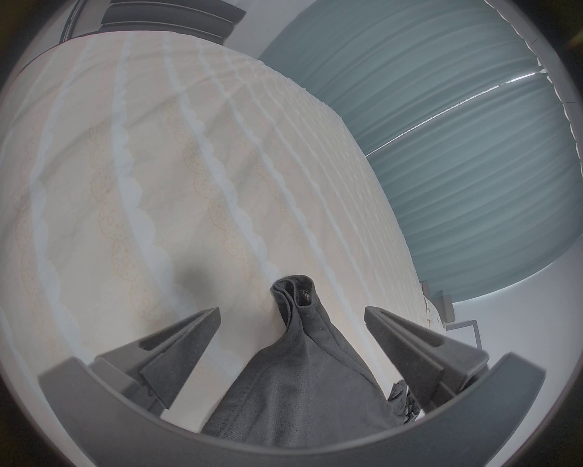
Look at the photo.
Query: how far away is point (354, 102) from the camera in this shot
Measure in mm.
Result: 997 mm
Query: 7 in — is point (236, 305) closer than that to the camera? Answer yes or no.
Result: yes
